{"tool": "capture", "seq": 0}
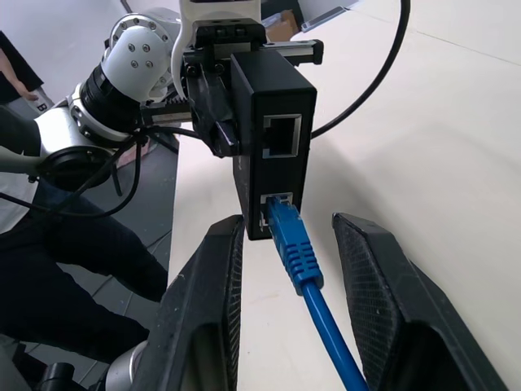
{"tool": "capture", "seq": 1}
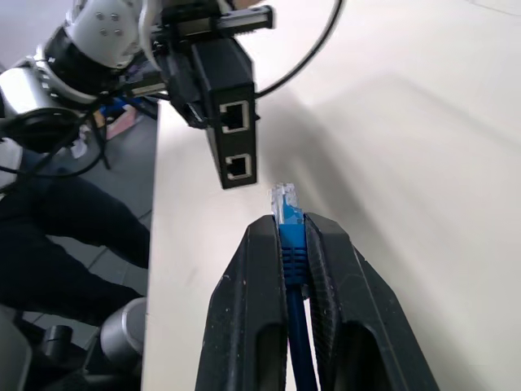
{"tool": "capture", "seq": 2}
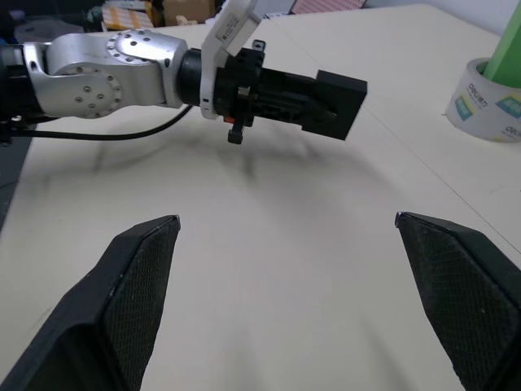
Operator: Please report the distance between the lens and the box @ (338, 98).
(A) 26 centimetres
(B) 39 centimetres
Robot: A
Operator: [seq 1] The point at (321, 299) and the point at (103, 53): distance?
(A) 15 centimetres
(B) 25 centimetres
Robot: B
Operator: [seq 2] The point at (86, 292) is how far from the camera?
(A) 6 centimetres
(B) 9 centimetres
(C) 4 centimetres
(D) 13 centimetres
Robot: A
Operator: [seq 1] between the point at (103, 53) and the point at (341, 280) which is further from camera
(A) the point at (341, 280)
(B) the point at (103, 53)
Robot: B
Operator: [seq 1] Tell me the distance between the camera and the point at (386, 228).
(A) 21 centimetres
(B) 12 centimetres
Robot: A
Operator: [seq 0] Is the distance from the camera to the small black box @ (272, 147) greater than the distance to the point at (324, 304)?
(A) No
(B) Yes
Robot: B
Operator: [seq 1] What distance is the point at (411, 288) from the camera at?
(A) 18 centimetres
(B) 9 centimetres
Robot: A
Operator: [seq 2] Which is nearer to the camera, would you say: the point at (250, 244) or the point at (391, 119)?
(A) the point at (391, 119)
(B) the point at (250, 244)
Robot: B
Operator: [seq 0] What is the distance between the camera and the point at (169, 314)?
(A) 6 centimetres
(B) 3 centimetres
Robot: A
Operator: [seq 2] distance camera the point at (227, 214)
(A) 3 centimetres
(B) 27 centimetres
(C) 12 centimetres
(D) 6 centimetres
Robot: B
